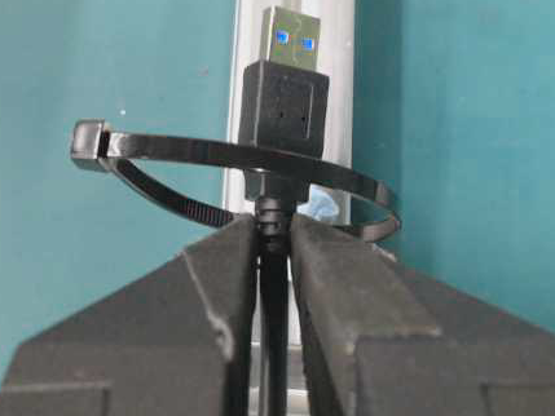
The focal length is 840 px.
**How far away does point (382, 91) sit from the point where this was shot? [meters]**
Around 0.242 m.

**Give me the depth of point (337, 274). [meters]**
0.110 m.

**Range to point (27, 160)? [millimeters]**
Depth: 222 mm.

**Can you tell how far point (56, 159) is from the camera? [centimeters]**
That's 22.4 cm.

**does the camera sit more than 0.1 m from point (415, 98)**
Yes.

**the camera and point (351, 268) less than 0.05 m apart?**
No.

